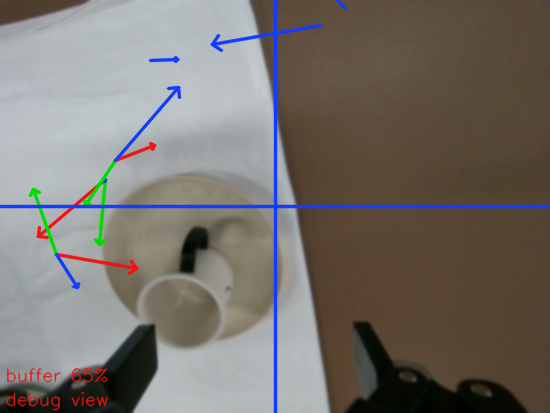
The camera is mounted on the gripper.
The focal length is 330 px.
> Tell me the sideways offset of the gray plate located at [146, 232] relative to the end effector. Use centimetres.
15.6 cm left
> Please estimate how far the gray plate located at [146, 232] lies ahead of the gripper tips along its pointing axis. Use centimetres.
26.8 cm
